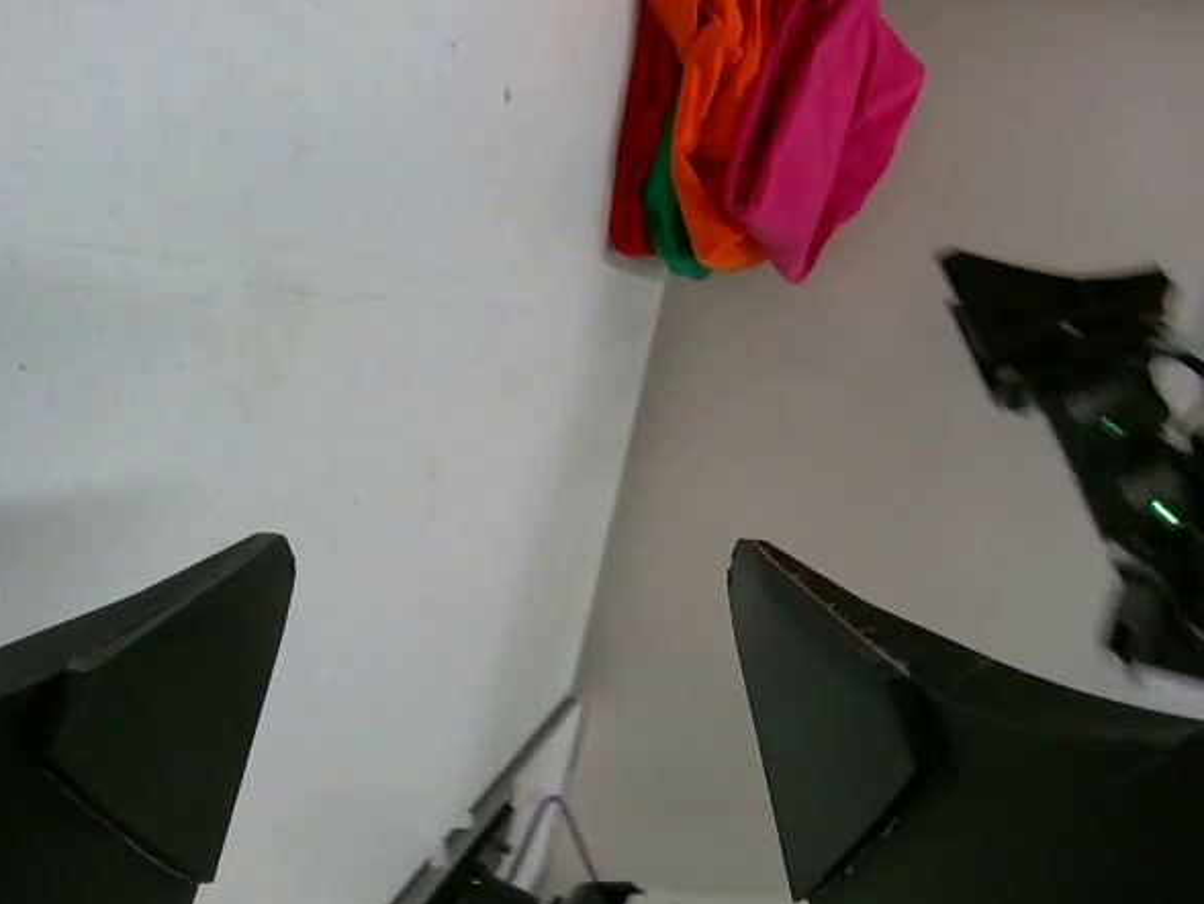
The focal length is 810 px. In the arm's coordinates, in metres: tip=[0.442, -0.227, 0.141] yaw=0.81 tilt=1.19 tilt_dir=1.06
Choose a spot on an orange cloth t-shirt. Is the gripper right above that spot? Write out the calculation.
Orange cloth t-shirt: at (716, 7)
Where the gripper would land: (24, 410)
Offset right in the image ≈ 0.429 m
Offset up in the image ≈ 0.033 m
Image right, in the arm's axes = (cos(yaw), sin(yaw)) = (cos(0.81), sin(0.81)) = (0.689, 0.724)
Image up, in the arm's axes = (-sin(yaw), cos(yaw)) = (-0.724, 0.689)
Move = offset right * image right + offset up * image up = 0.429 * (0.689, 0.724) + 0.033 * (-0.724, 0.689) = (0.272, 0.333) m
New position = tip + move = (0.442, -0.227) + (0.272, 0.333) = (0.714, 0.106) m
Length of the move = sqrt(0.272^2 + 0.333^2) = 0.430 m
Lined up (within 0.02 m)? 0.430 >= 0.02, so no
